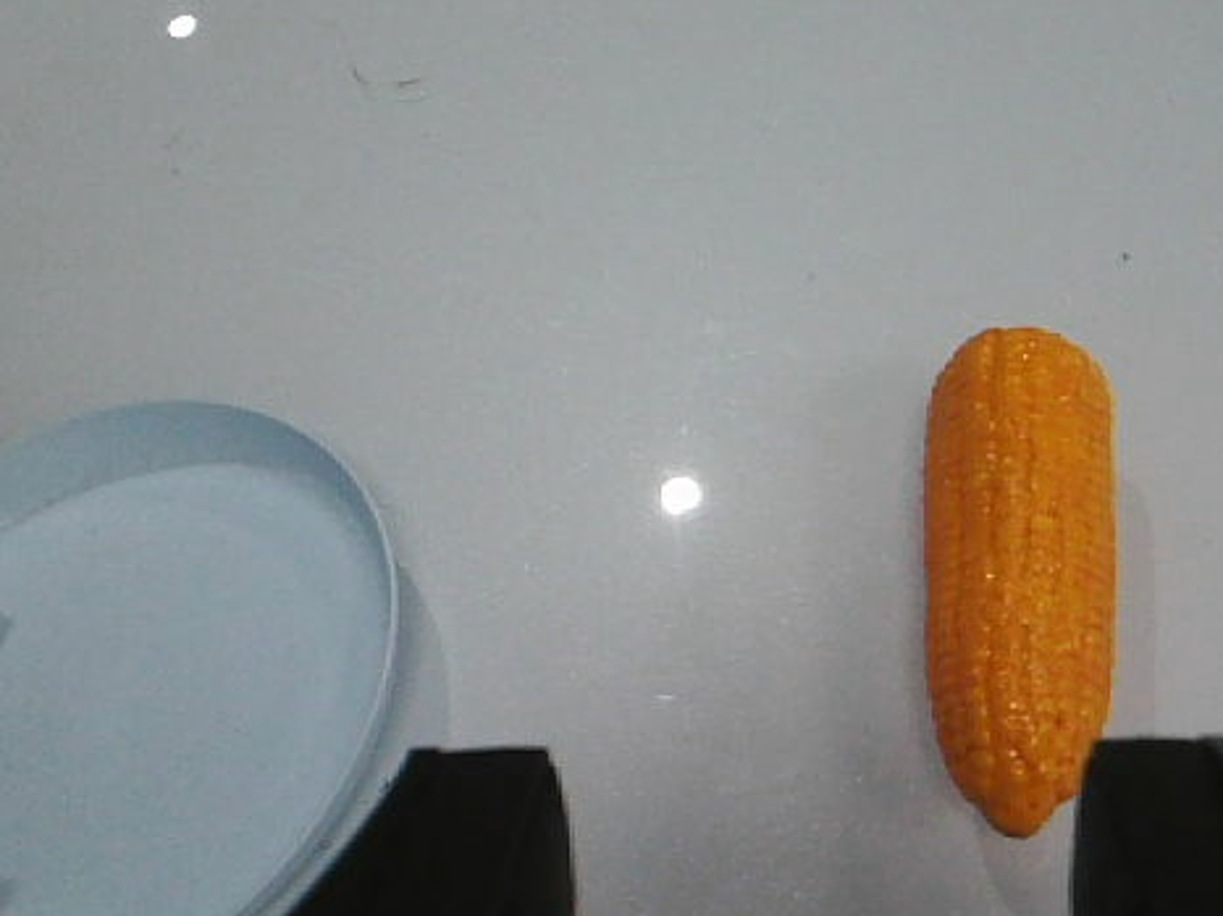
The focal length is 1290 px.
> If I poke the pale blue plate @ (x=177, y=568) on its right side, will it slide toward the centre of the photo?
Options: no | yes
no
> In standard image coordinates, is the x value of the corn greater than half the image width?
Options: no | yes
yes
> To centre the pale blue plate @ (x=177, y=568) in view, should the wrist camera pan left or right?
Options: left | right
left
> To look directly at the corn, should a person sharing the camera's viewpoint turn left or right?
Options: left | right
right
